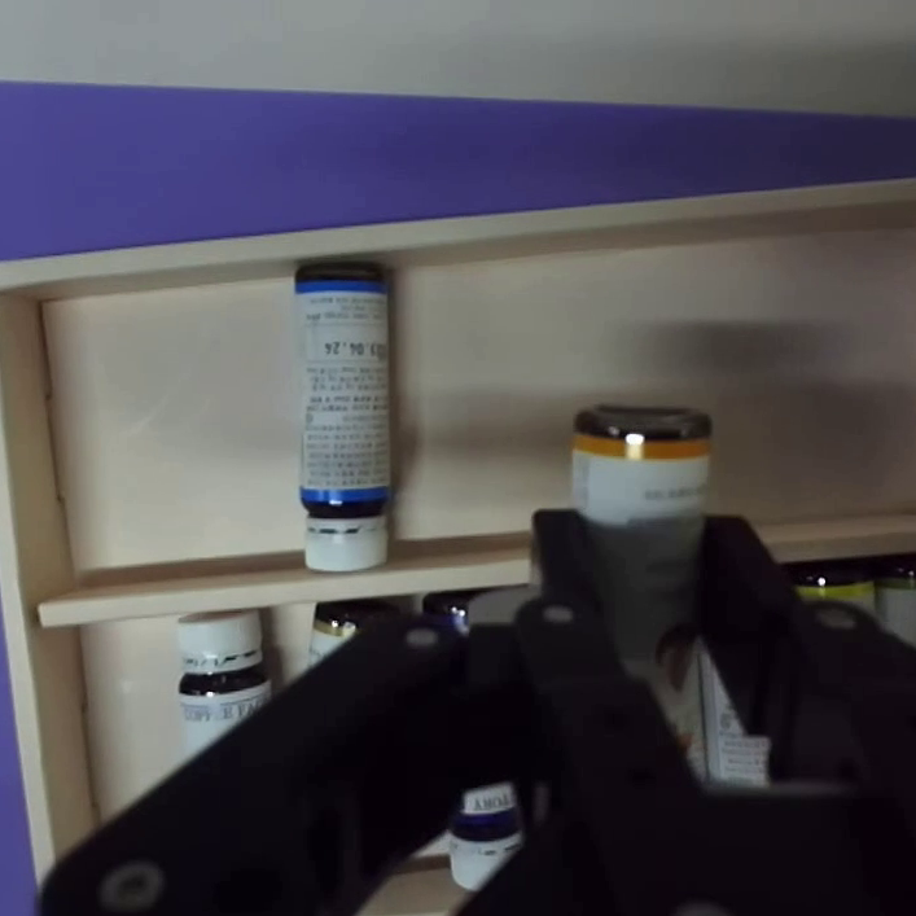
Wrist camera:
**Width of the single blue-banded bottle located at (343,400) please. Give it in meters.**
0.02 m

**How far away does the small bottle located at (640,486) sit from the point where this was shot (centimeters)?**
16 cm

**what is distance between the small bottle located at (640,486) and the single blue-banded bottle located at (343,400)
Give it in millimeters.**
101 mm

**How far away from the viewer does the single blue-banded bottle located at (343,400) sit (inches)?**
9 in

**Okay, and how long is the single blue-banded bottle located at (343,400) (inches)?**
3 in

